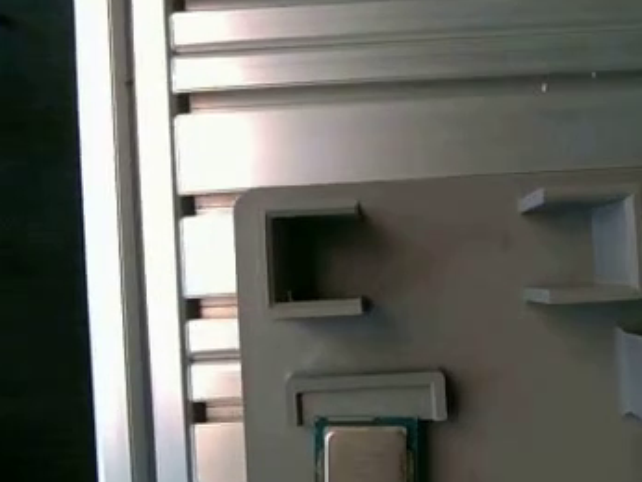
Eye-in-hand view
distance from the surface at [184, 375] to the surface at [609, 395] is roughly 16.3 cm
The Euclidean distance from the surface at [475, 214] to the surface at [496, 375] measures 6.1 cm.
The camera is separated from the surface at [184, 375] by 28.8 cm.
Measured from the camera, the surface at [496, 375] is 27.1 cm away.
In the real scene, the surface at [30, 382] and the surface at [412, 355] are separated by 102.6 cm, point to point.
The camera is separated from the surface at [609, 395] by 26.8 cm.
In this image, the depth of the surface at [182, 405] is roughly 28.7 cm.
